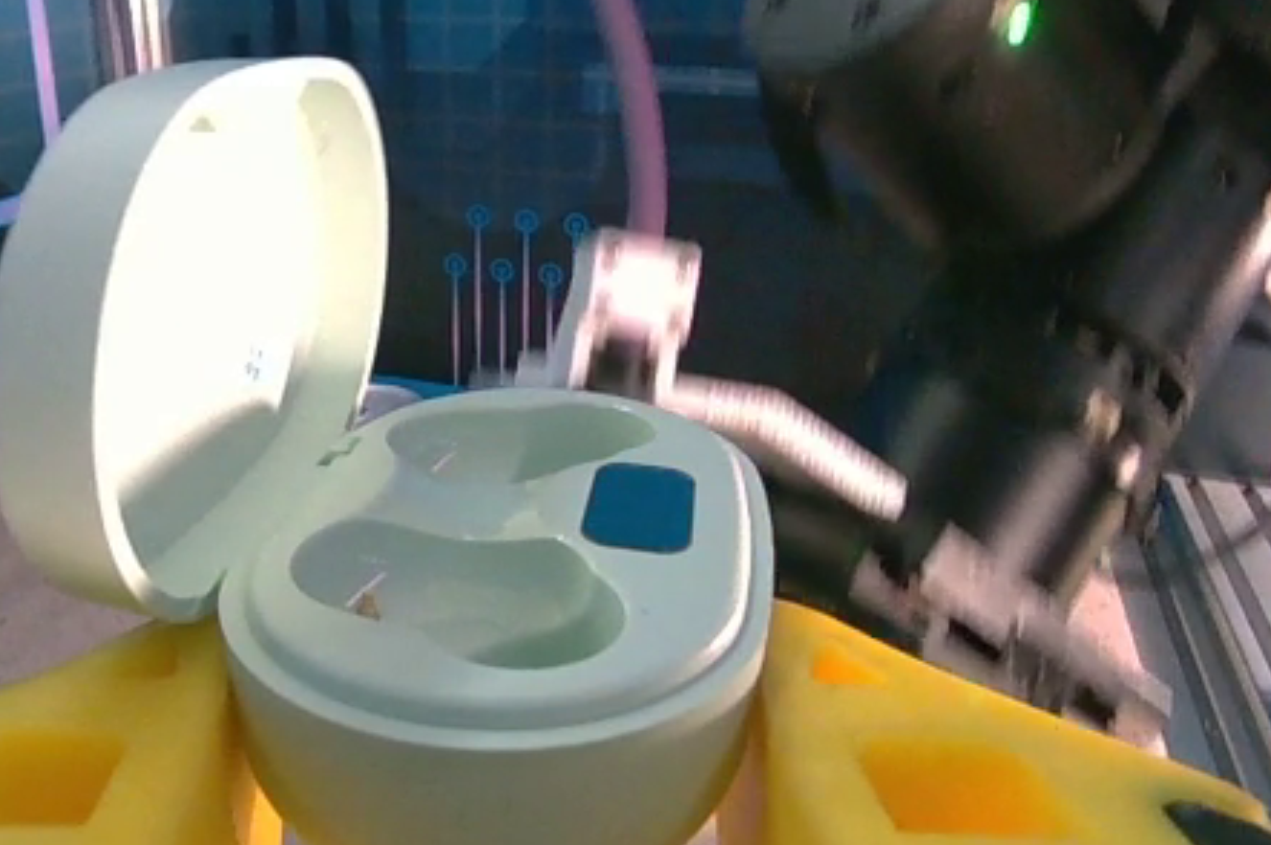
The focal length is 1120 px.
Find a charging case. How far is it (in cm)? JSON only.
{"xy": [490, 599], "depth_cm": 7.9}
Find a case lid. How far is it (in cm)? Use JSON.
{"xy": [188, 283], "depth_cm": 9.4}
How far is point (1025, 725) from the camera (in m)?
0.068
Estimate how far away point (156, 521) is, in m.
0.085
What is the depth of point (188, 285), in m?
0.094
